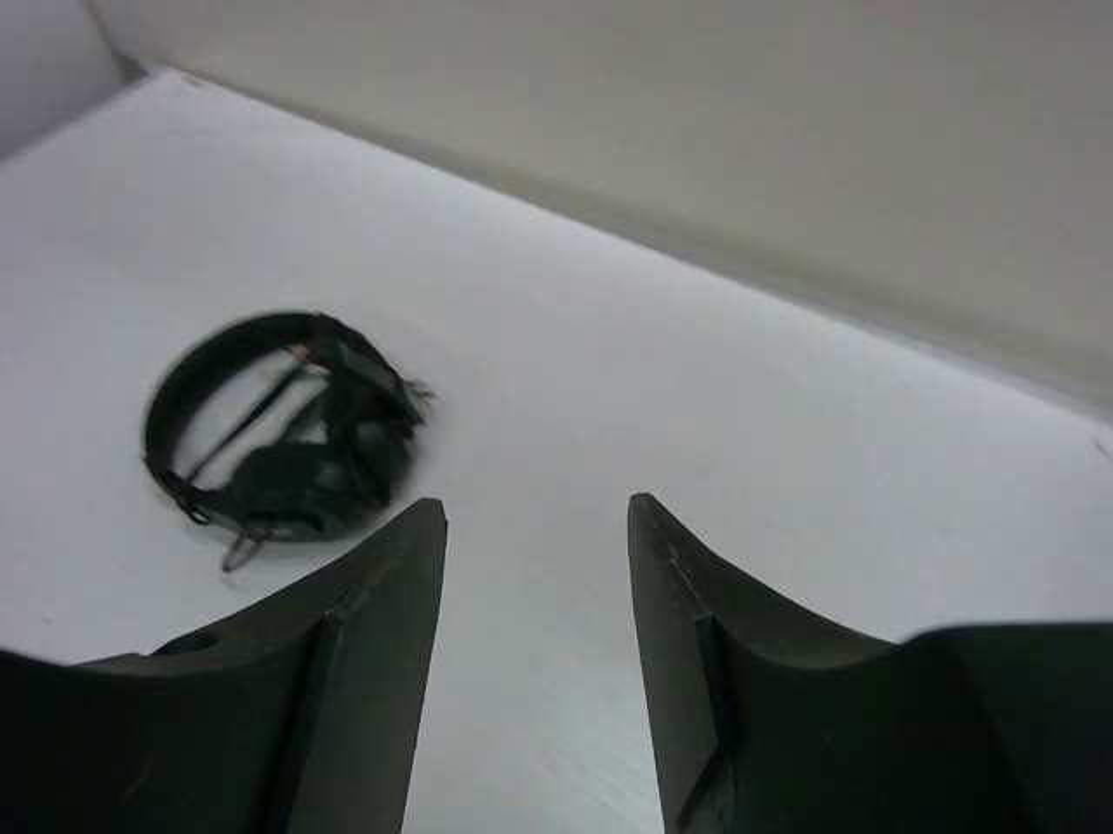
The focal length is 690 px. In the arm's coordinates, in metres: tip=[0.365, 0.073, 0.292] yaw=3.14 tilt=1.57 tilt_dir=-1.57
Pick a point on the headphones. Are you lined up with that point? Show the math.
Headphones: at (296, 490)
Going straight down, the gripper lands at: (554, 788)
Gap right in the picture: about -0.150 m
Gap up in the picture: about 0.147 m
Picture right, in the arm's axes = (cos(yaw), sin(yaw)) = (cos(3.14), sin(3.14)) = (-1.000, 0.002)
Picture up, in the arm's axes = (-sin(yaw), cos(yaw)) = (-0.002, -1.000)
Move = gap right * picture right + gap up * picture up = -0.150 * (-1.000, 0.002) + 0.147 * (-0.002, -1.000) = (0.150, -0.147) m
Goal = tip + move = (0.365, 0.073) + (0.150, -0.147) = (0.515, -0.074) m
Length of the move = sqrt(0.150^2 + (-0.147)^2) = 0.210 m
Lined up (within 0.02 m)? 0.210 >= 0.02, so no
